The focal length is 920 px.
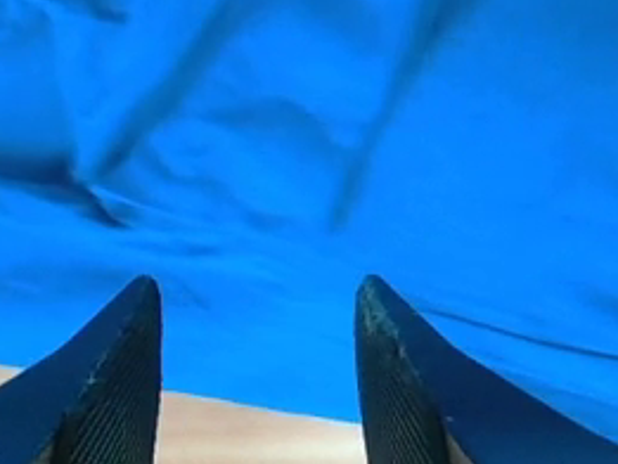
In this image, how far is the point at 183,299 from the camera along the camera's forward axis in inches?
10.71

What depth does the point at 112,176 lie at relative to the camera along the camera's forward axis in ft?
0.84

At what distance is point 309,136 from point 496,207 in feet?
0.16

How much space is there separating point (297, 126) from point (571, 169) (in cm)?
6.6

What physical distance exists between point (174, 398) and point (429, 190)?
127 millimetres

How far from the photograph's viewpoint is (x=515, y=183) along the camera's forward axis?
21.1 cm

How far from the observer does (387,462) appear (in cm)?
12.0

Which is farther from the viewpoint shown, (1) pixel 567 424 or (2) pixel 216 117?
(2) pixel 216 117

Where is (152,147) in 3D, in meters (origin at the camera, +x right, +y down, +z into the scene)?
(-0.043, -0.023, 0.248)

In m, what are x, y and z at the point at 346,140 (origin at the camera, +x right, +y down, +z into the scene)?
(0.009, -0.022, 0.224)

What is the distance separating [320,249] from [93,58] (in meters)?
0.08

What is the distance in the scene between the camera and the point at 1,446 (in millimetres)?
85

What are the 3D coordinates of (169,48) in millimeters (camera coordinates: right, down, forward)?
(-36, -47, 230)

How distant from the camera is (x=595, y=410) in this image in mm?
230

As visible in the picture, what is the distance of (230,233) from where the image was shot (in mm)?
252

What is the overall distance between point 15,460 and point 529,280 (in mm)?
161

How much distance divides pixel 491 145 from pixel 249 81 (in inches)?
2.41

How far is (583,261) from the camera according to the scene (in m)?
0.21

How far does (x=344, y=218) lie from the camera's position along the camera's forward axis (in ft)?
0.77
